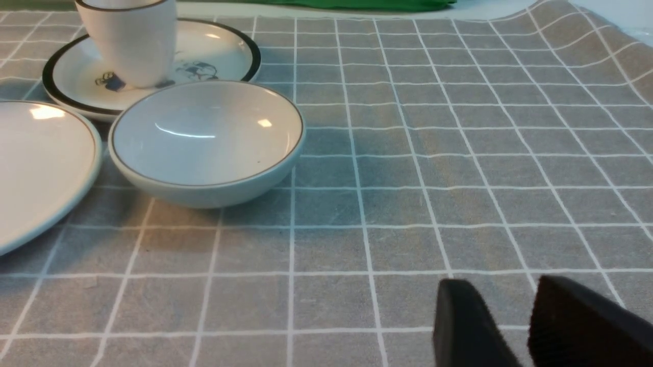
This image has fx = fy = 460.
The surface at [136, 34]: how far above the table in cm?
6.3

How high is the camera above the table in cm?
23.1

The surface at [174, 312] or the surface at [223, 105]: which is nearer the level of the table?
surface at [174, 312]

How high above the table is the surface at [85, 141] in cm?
1.8

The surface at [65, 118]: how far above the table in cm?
2.0

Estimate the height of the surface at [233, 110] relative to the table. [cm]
2.8

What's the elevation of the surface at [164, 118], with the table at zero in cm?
3.1

